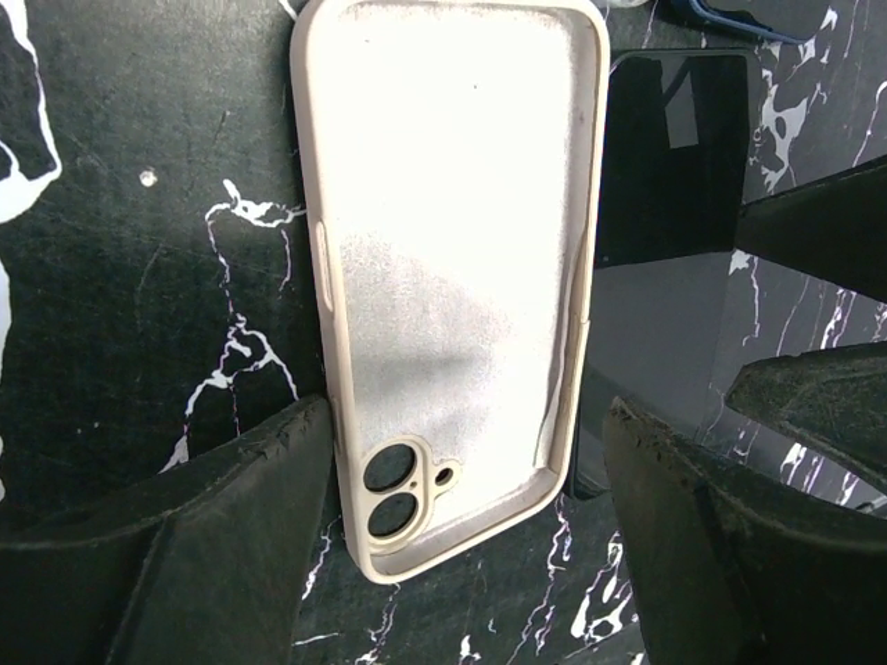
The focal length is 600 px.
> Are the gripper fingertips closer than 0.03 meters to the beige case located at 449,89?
no
